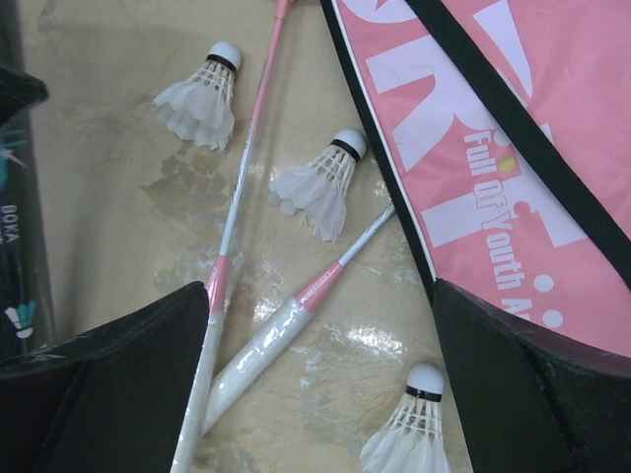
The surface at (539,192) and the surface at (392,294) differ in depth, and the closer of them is the surface at (539,192).
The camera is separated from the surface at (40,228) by 0.295 m.
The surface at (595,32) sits 0.248 m from the camera.
